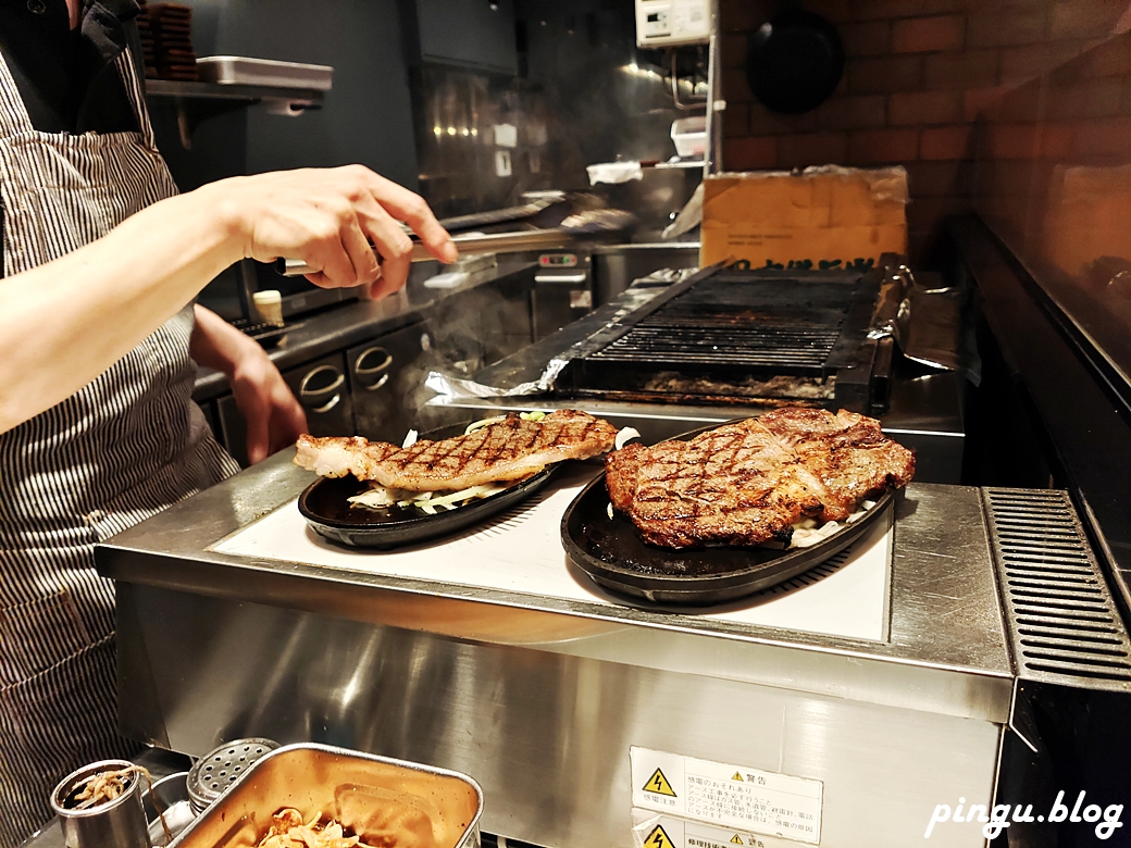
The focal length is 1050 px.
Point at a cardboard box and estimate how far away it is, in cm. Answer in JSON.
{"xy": [803, 216], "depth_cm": 175.1}
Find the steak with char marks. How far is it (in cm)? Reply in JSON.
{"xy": [755, 477], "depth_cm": 71.6}
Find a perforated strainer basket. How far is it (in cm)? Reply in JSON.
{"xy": [223, 769], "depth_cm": 69.9}
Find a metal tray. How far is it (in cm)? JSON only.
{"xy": [685, 566], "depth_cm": 66.0}
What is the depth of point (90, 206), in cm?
88.5
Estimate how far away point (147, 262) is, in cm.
70.9
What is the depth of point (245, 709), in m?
0.759
